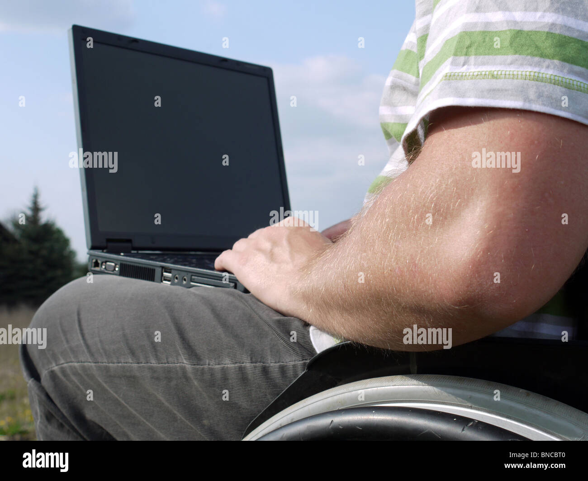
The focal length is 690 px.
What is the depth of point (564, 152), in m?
0.335
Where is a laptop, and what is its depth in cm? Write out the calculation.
Location: (172, 157)
Edges: (139, 39), (207, 286)
Span in the image = √((207 - 139)² + (286 - 39)²) = 256 px
Real span ≈ 28.0 cm
Distance from the camera = focal length · real span / span in the image = 690 · 28.0 / 256 = 75.5 cm
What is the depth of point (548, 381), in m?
0.366
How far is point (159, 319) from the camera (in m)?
0.486
